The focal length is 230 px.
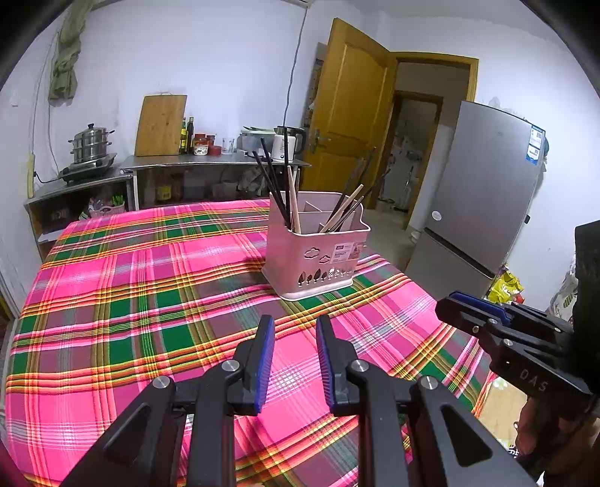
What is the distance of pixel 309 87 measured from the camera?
1.552m

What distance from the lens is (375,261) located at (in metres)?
0.493

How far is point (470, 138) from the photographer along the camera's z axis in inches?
30.11

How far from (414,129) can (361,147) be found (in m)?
2.048

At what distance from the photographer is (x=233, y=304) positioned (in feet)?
1.037

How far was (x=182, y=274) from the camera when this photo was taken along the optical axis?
0.346 metres

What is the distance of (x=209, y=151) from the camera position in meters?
1.364

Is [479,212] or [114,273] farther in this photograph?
[479,212]

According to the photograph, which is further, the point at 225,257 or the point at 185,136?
the point at 185,136

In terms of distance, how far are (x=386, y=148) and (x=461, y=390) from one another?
364.9 cm

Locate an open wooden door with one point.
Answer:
(348, 120)

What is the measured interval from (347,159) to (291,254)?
170.6 cm

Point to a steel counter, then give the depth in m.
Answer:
[210, 160], 1.178 m

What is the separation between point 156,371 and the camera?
201mm

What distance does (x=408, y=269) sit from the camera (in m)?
1.288

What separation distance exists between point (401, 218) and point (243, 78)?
3.103 metres

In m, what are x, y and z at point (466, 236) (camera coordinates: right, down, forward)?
(0.842, -0.129, 0.916)

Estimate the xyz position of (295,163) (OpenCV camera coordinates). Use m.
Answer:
(-0.013, -0.642, 1.406)

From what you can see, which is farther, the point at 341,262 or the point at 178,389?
the point at 341,262

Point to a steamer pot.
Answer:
(89, 146)
